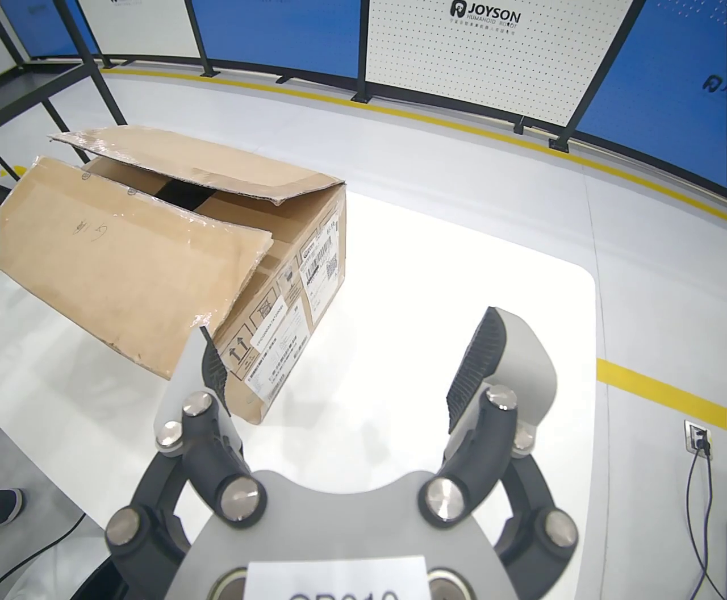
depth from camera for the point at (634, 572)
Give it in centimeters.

65 centimetres.

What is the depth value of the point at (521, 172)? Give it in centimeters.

170 centimetres.

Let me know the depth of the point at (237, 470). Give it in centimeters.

7 centimetres.

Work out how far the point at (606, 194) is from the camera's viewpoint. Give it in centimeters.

162 centimetres.

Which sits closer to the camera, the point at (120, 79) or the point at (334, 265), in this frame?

The point at (334, 265).

